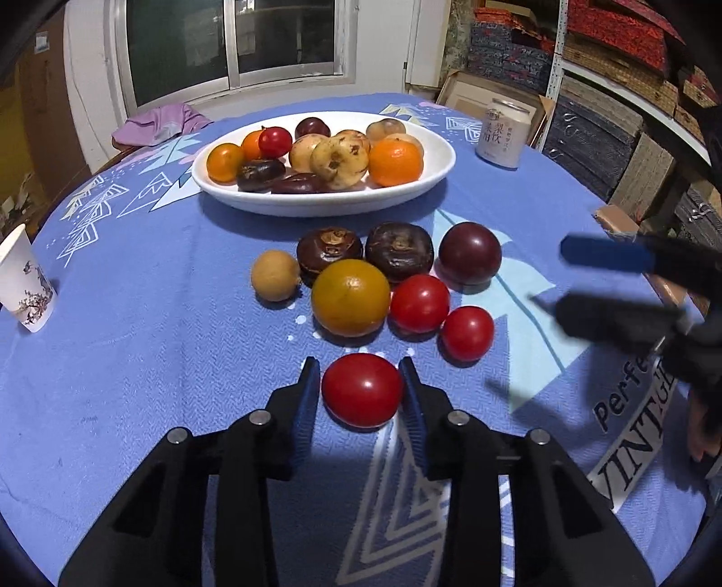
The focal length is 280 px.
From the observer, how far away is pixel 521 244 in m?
0.198

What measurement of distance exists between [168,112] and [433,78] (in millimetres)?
1340

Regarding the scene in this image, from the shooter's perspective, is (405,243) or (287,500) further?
(405,243)

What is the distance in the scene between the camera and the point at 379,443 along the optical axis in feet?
0.355

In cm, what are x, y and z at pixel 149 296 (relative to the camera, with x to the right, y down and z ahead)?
(-14.2, -0.1, 15.2)

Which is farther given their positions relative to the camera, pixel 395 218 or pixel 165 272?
pixel 395 218

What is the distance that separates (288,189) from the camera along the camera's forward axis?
178 mm

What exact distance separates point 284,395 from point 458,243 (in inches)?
4.74

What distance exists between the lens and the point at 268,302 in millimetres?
153

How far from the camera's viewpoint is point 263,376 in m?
0.125

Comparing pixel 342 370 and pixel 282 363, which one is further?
pixel 282 363

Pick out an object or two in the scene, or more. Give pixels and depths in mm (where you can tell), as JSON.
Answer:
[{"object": "yellow-orange fruit", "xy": [350, 297], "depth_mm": 119}, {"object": "paper cup", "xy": [25, 280]}, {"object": "white oval plate", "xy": [433, 179], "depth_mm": 181}, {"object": "purple cloth", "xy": [158, 124], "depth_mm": 656}, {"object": "purple plum", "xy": [469, 253], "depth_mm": 146}, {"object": "small tan fruit", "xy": [275, 276], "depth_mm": 139}]

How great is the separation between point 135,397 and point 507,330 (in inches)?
8.52

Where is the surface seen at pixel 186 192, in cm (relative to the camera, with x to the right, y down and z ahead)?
(-18.1, -11.2, 24.0)

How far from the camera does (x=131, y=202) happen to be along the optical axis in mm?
241

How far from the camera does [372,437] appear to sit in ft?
0.360

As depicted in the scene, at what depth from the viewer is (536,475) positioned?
4.9 centimetres

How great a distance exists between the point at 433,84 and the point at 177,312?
5.531 feet
